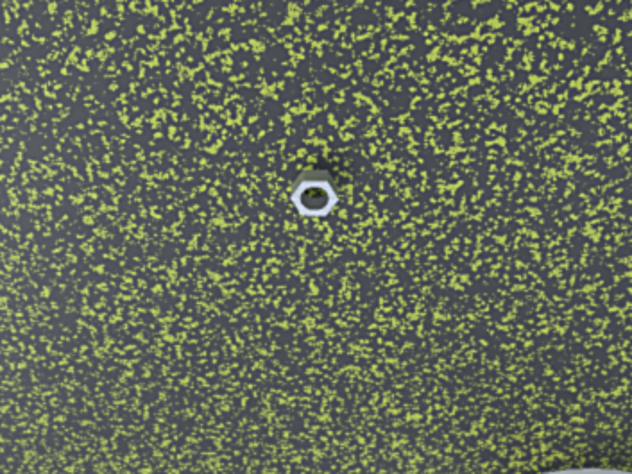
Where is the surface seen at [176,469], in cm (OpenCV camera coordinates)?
(-4.4, 7.3, 27.3)

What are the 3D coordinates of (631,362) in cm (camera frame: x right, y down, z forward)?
(8.6, 3.4, 24.1)

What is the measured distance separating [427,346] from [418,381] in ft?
0.05

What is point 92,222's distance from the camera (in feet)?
0.70

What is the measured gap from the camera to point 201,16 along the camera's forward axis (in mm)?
180

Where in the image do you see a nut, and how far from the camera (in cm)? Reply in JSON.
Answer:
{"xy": [319, 203], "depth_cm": 20.6}

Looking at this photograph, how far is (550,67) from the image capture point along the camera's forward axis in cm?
18.6

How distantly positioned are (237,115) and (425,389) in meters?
0.10

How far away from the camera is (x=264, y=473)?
27.4 cm

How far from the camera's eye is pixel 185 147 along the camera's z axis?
7.85 inches

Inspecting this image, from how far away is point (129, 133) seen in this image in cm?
19.7

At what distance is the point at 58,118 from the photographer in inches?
7.68

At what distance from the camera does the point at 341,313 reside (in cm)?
23.1

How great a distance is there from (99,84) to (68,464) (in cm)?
13.7
